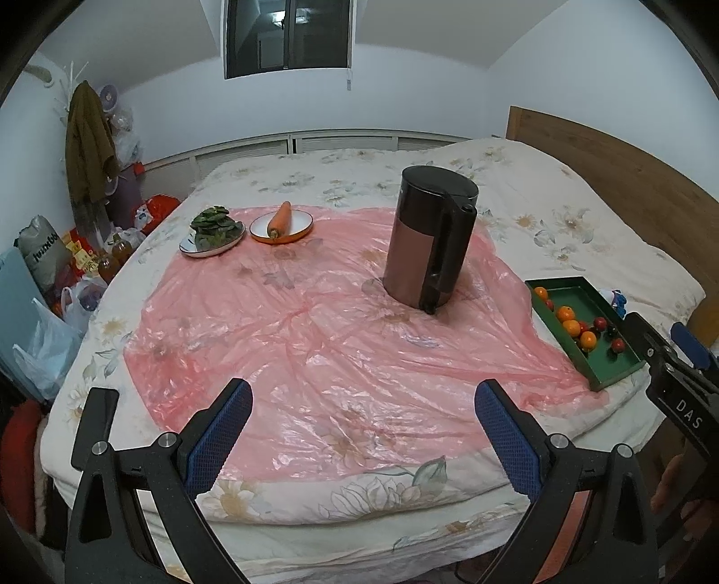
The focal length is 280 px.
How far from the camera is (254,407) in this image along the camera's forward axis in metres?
0.322

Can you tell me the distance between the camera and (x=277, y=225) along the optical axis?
0.643 metres

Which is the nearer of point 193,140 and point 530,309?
point 530,309

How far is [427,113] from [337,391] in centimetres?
227.7

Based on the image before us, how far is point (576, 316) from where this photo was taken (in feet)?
1.599

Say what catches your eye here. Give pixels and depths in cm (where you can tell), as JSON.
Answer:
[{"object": "pink plastic sheet", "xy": [314, 342], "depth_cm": 41.8}, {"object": "brown kettle", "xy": [426, 243], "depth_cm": 42.8}, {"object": "coat", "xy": [88, 139]}, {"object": "carrot", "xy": [281, 219], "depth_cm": 66.9}, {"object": "orange-rimmed plate", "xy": [302, 232], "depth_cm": 67.0}]

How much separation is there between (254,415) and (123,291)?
53.5cm

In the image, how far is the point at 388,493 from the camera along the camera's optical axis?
246mm

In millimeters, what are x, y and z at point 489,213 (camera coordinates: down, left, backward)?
(-310, -446, -851)

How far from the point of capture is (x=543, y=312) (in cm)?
48.6

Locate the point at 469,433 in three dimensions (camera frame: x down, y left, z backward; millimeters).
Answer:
(162, -135, -297)

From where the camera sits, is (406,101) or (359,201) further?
(406,101)

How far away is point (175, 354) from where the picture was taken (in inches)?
14.89

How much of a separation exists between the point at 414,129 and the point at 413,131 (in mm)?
25

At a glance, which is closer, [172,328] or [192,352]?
[192,352]

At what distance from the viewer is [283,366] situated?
1.240 ft

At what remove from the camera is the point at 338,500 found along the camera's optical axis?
0.241m

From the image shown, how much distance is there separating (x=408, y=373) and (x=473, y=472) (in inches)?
6.43
